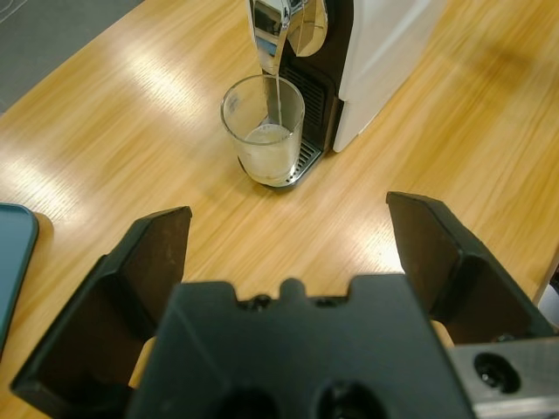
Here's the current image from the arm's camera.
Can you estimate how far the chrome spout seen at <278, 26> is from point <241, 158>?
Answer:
~12.3 centimeters.
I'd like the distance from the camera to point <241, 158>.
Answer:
~26.8 centimeters.
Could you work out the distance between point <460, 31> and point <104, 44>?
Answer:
~54.6 centimeters.
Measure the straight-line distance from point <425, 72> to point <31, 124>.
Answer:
~56.0 centimeters.
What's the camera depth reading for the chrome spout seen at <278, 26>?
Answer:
~16.8 centimeters.
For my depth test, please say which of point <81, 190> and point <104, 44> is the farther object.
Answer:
Point <104, 44>.
